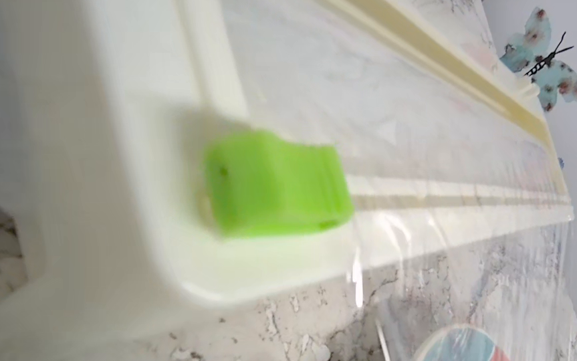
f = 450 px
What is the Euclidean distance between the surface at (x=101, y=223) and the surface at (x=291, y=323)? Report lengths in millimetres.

126

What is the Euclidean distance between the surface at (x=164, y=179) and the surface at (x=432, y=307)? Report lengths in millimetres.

241

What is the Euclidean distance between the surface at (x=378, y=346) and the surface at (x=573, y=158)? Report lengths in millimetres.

627

